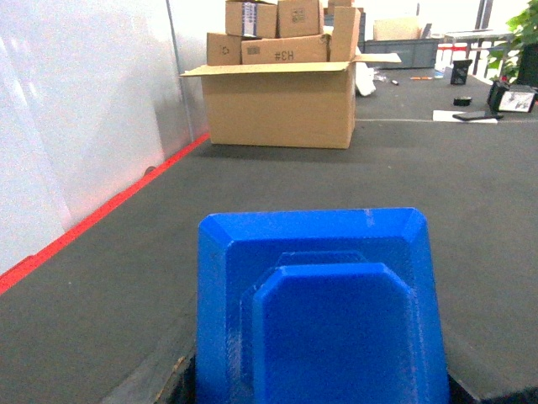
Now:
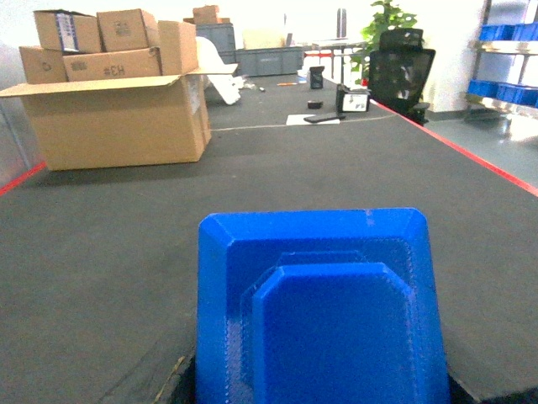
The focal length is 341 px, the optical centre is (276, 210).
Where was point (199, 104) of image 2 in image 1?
[353, 92]
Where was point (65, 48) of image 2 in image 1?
[245, 34]
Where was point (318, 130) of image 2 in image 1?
[472, 128]
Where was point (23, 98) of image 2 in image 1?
[203, 78]
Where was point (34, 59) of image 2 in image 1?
[217, 43]
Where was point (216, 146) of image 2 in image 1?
[361, 135]
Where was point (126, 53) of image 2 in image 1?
[299, 39]
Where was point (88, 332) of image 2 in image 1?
hidden
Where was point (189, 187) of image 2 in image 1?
[344, 172]
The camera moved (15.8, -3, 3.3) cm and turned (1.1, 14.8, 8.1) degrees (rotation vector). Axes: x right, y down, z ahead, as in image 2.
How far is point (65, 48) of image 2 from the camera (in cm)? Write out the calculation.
In image 1: (245, 34)
Lens distortion: small
Corrected for the turn = (245, 34) rotated by (-1.1, -14.8, -8.1) degrees = (127, 43)
Parallax in x = 127 - 65 = 62 px
Pixels from centre = 127 - 276 = -149 px
Depth = (focal length * move right - pixels from centre * move ahead) / parallax = (341 * 15.8 - (-149) * 3.3) / 62 = (5387.8 - (-491.7)) / 62 = 5879.5 / 62 = 94.8 cm
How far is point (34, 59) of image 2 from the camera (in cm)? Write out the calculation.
In image 1: (217, 43)
Lens distortion: small
Corrected for the turn = (217, 43) rotated by (-1.1, -14.8, -8.1) degrees = (96, 53)
Parallax in x = 96 - 34 = 62 px
Pixels from centre = 96 - 276 = -180 px
Depth = (focal length * move right - pixels from centre * move ahead) / parallax = (341 * 15.8 - (-180) * 3.3) / 62 = (5387.8 - (-594)) / 62 = 5981.8 / 62 = 96.5 cm
